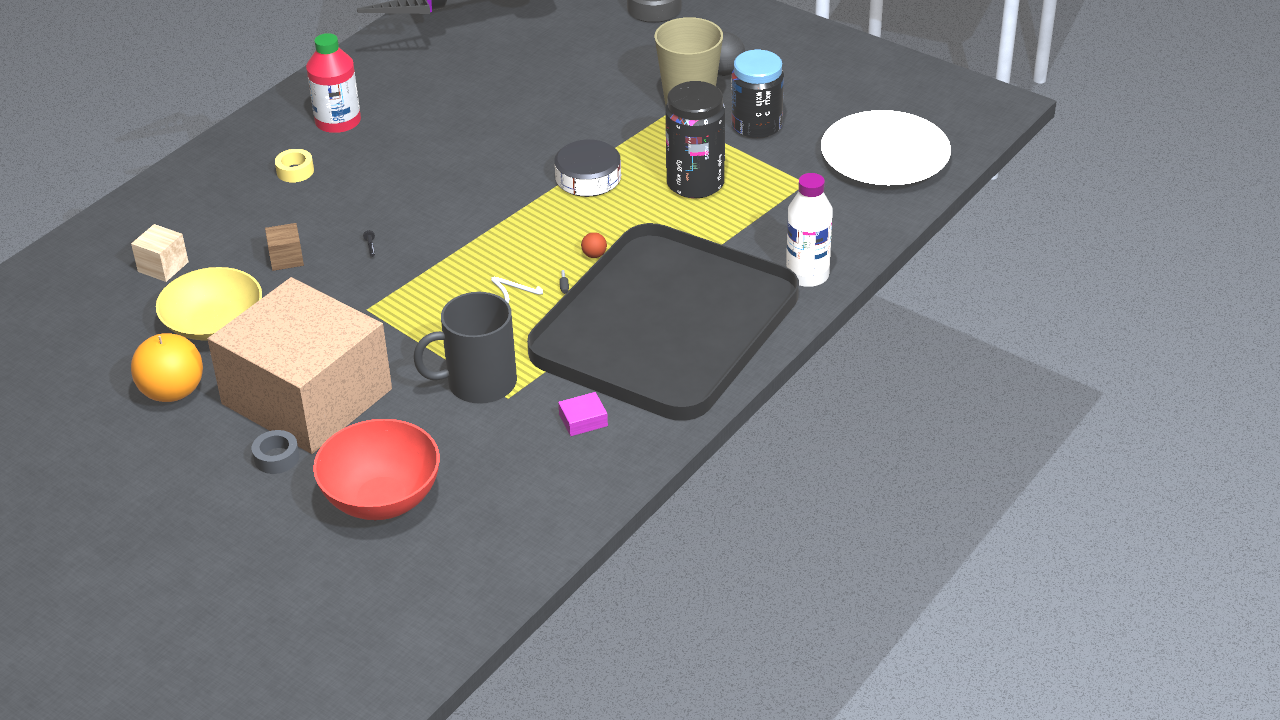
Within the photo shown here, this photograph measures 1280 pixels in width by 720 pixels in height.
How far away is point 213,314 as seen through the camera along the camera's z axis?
7.758 ft

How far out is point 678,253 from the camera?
7.984ft

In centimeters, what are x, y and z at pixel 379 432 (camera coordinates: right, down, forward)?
(-28.3, 7.9, 215.5)

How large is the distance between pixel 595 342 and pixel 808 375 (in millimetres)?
1362

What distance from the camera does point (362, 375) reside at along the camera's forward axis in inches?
86.82

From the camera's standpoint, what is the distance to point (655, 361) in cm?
228.4

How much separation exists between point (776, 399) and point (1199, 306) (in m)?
0.847

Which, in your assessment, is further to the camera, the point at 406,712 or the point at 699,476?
the point at 699,476

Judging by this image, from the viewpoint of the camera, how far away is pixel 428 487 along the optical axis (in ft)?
6.827

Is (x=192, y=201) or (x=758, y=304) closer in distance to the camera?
(x=758, y=304)

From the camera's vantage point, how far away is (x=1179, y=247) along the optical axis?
3882mm

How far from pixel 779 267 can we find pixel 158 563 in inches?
31.85

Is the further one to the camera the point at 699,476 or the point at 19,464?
the point at 699,476

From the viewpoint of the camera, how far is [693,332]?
2321 mm

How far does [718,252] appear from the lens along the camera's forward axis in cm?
242.4

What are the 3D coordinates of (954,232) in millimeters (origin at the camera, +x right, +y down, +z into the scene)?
(624, -253, 3933)

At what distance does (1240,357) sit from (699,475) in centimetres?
103.9
